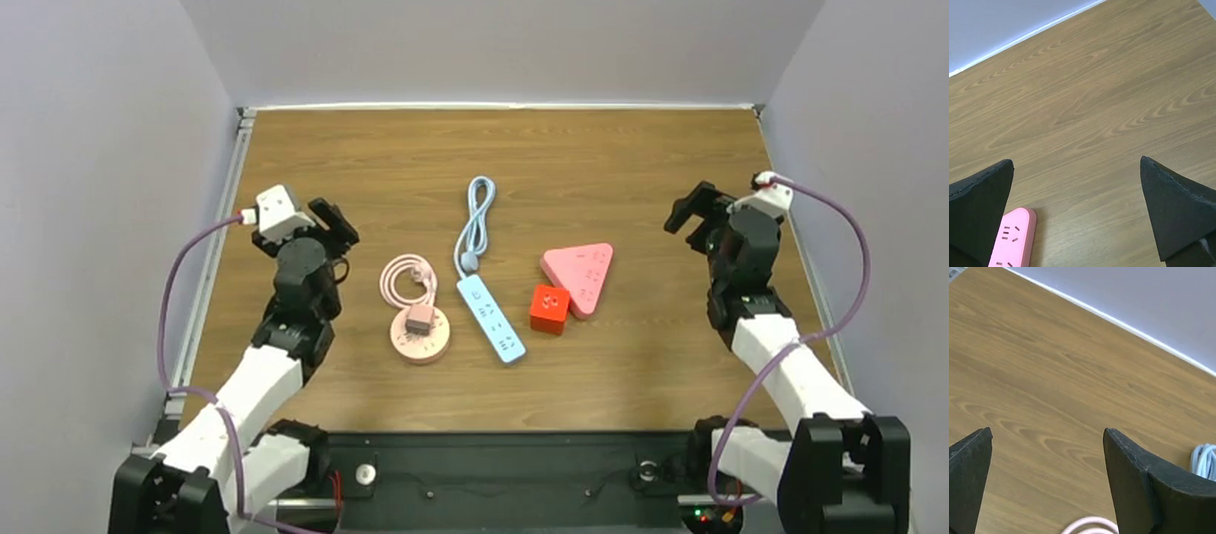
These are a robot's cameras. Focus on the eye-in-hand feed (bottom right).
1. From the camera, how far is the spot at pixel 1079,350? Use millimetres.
484 mm.
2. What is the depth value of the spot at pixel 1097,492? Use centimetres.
35.4 cm.
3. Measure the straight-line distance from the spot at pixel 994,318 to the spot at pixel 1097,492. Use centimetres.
31.6 cm.
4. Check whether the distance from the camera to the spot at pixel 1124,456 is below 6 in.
Yes.
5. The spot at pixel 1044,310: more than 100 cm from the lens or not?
No.
